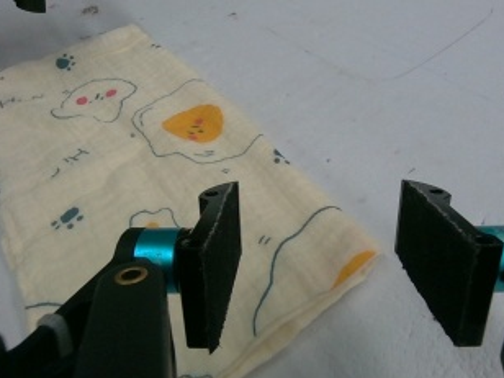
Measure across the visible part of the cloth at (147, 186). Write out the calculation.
Real size ~ 14.8 cm
Opposite edges: (26, 311), (228, 104)
Apparent size = sqrt((228 - 26)**2 + (311 - 104)**2) = 289 px
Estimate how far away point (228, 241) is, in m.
0.092
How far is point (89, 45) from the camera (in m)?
0.285
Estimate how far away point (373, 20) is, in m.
0.280
